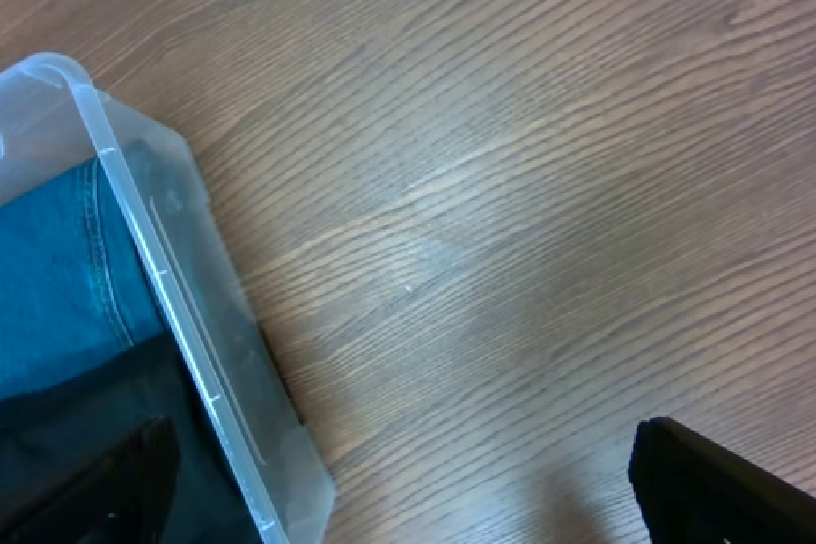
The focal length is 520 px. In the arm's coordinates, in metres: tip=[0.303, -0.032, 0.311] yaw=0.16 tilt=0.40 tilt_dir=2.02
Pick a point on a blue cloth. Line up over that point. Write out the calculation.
Blue cloth: at (49, 293)
Where the gripper would land: (455, 277)
Error right in the image ≈ -0.294 m
Error up in the image ≈ -0.010 m
Image right, in the arm's axes = (cos(yaw), sin(yaw)) = (cos(0.16), sin(0.16)) = (0.987, 0.159)
Image up, in the arm's axes = (-sin(yaw), cos(yaw)) = (-0.159, 0.987)
Move = error right × image right + error up × image up = -0.294 × (0.987, 0.159) + (-0.010) × (-0.159, 0.987) = (-0.289, -0.057) m
Target = tip + move = (0.303, -0.032) + (-0.289, -0.057) = (0.014, -0.089) m
Distance to move = √((-0.289)² + (-0.057)²) = 0.295 m
Lined up to begin with (within 0.02 m)? 0.295 ≥ 0.02, so no
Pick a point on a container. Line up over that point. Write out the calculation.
Container: at (34, 119)
Where the gripper would land: (455, 277)
Error right in the image ≈ -0.287 m
Error up in the image ≈ 0.112 m
Image right, in the arm's axes = (cos(yaw), sin(yaw)) = (cos(0.16), sin(0.16)) = (0.987, 0.159)
Image up, in the arm's axes = (-sin(yaw), cos(yaw)) = (-0.159, 0.987)
Move = error right × image right + error up × image up = -0.287 × (0.987, 0.159) + 0.112 × (-0.159, 0.987) = (-0.301, 0.065) m
Target = tip + move = (0.303, -0.032) + (-0.301, 0.065) = (0.002, 0.033) m
Distance to move = √((-0.301)² + 0.065²) = 0.308 m
Lined up to begin with (within 0.02 m)? 0.308 ≥ 0.02, so no
